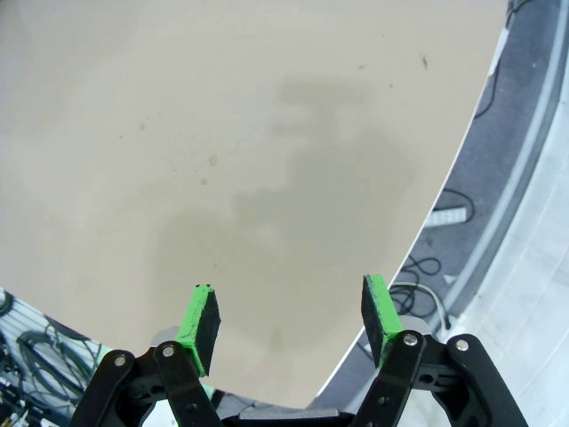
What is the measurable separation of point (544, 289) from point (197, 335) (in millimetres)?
1320

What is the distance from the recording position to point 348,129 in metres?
0.28

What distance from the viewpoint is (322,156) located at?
0.29m

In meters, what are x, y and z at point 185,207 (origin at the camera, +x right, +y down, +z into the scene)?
(-0.098, -0.012, 0.307)

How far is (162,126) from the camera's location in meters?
0.28

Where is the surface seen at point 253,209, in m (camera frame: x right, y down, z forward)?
(-0.030, -0.010, 0.309)

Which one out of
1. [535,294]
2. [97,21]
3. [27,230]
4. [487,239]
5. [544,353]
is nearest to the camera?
[97,21]

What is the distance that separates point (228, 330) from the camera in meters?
0.36

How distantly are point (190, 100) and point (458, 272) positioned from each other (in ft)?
4.67

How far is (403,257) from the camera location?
0.33 m

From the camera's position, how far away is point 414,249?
1.29m

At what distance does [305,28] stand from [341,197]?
162 millimetres

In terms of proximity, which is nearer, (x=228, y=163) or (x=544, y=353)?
(x=228, y=163)

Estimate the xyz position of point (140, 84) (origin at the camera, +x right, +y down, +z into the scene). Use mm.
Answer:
(-137, -128, 266)

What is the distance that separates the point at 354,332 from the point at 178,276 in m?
0.21

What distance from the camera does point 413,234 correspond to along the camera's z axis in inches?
12.62

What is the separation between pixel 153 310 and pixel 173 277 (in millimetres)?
57

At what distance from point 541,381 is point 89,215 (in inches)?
51.87

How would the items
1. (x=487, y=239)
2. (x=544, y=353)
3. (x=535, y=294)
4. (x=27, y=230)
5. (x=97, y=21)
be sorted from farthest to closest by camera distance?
1. (x=487, y=239)
2. (x=535, y=294)
3. (x=544, y=353)
4. (x=27, y=230)
5. (x=97, y=21)

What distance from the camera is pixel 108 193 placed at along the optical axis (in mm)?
300

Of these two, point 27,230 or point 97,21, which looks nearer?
point 97,21

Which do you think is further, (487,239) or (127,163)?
(487,239)

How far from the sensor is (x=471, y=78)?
26.7 cm
